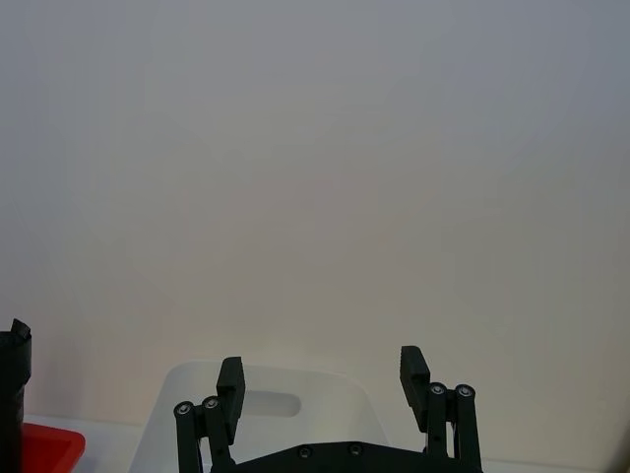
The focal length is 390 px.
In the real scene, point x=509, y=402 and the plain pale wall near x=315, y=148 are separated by 379 mm, point to point.
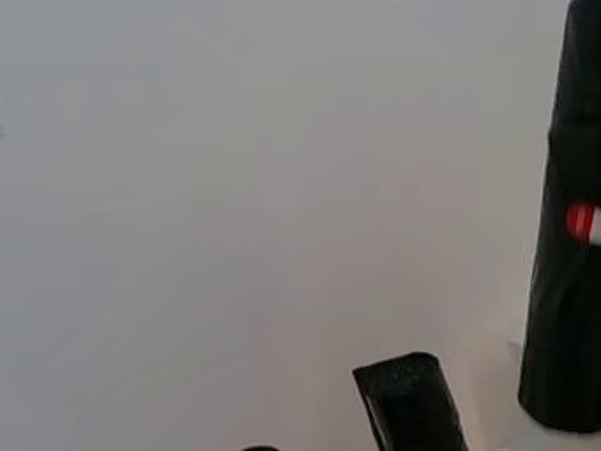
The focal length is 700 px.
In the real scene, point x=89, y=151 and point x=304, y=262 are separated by 153 mm, point to point.
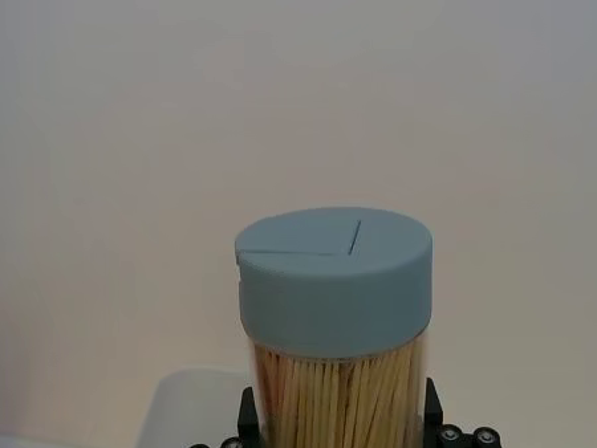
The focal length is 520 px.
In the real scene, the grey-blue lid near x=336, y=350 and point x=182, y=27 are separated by 265 mm, point to point.
